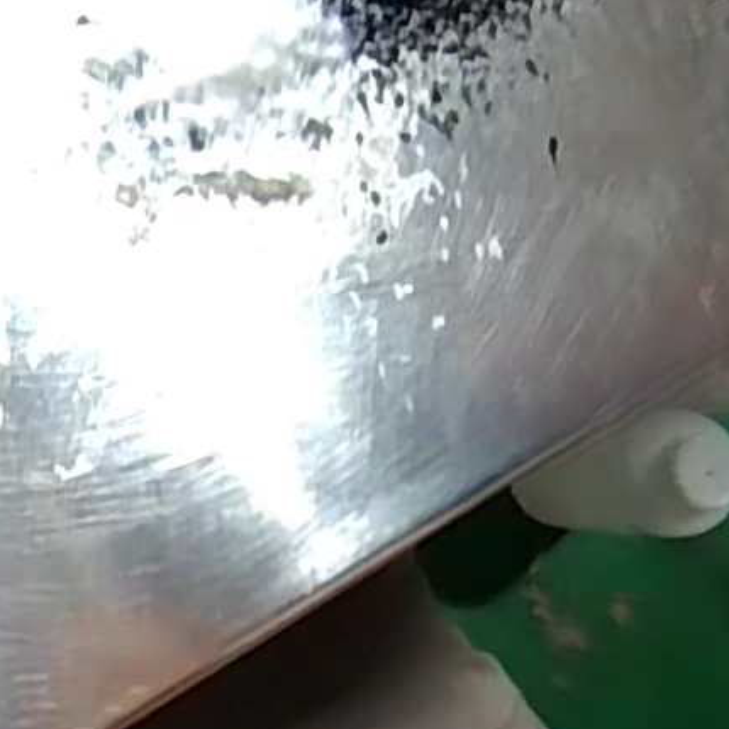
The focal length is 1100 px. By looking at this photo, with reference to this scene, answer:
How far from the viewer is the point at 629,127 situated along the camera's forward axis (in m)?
0.258

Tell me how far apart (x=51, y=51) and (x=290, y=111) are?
53 mm

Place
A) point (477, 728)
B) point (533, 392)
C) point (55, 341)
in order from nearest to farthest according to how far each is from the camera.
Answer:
1. point (55, 341)
2. point (533, 392)
3. point (477, 728)

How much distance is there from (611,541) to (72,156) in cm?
89.0

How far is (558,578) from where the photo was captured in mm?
1027

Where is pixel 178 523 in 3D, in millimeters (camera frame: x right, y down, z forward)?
(-39, 33, 228)

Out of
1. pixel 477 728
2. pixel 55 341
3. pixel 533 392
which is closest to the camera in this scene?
pixel 55 341

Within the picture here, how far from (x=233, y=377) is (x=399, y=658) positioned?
216mm

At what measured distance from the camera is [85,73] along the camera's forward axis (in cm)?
23.0

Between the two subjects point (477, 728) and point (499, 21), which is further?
point (477, 728)

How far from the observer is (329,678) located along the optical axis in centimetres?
40.7

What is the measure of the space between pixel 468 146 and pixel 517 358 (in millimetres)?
48

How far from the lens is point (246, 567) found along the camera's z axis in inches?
9.06

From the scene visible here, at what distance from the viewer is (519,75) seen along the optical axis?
25.4 centimetres

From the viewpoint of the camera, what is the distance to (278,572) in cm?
23.1

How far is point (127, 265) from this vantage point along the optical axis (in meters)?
0.230

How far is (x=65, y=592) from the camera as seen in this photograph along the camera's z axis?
8.69 inches

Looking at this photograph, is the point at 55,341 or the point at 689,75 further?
the point at 689,75

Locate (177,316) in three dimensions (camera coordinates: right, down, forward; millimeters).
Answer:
(-40, -10, 231)

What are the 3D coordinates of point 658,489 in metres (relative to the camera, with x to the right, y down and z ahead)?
(0.190, 0.083, 0.763)

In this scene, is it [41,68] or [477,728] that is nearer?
[41,68]

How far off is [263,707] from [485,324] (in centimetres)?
21.6

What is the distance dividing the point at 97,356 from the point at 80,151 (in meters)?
0.044
